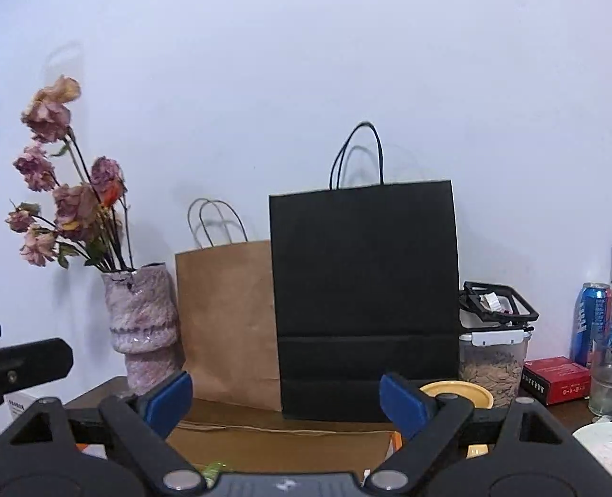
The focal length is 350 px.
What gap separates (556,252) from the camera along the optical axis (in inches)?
18.95

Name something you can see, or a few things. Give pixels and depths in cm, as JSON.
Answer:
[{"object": "brown table", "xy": [310, 445], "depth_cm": 32.9}]

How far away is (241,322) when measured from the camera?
21.40 inches

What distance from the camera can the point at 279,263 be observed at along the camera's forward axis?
1.606 feet

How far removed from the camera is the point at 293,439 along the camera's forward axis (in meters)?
0.333

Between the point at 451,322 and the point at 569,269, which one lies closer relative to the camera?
the point at 451,322

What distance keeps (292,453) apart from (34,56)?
1.298 metres

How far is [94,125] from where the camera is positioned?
0.694 metres

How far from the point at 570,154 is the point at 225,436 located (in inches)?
26.35

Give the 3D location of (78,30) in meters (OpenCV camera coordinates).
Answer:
(-0.624, -0.654, 0.708)

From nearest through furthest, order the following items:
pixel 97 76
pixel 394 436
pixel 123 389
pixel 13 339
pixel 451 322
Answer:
1. pixel 394 436
2. pixel 451 322
3. pixel 123 389
4. pixel 97 76
5. pixel 13 339

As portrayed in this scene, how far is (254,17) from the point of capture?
58.4 cm

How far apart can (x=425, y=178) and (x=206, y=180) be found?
1.250ft

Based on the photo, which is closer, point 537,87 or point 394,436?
point 394,436

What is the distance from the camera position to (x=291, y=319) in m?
0.484

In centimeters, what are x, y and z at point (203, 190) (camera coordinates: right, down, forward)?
(-18.6, -10.9, 62.7)

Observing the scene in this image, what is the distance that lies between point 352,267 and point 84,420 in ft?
1.335

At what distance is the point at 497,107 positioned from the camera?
49.2 centimetres
